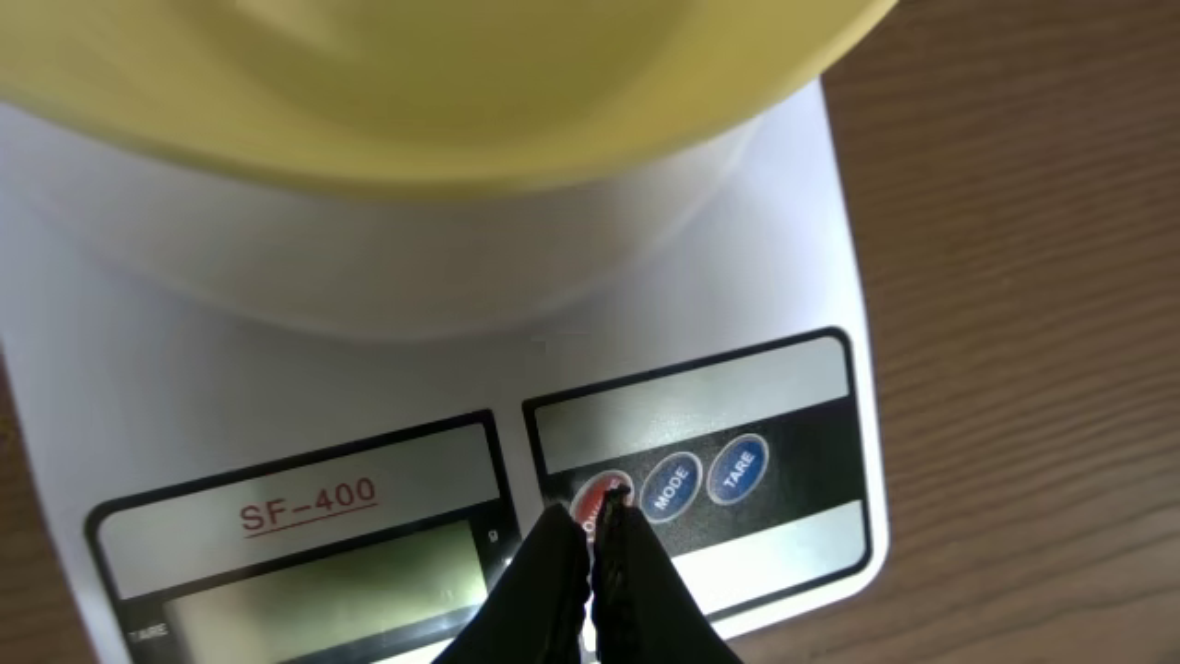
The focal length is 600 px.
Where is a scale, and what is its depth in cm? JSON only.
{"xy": [301, 471], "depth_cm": 10.2}
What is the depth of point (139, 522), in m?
0.097
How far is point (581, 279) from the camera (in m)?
0.108
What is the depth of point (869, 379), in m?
0.124
